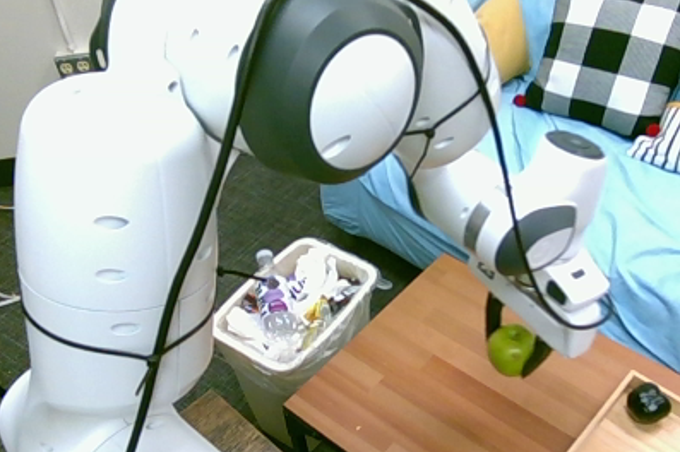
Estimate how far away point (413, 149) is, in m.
0.512
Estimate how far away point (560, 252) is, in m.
0.717
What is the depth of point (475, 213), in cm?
69.5
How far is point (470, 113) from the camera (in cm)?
48.8
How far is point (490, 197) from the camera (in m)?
0.688
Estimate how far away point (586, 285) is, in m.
0.772
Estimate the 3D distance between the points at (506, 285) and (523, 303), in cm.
3.5
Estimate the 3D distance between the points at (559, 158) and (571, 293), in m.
0.159
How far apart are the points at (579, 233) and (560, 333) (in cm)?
12.9
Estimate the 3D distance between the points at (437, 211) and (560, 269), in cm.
16.2
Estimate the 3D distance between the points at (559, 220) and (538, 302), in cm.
17.6
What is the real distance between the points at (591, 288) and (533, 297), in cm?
8.7
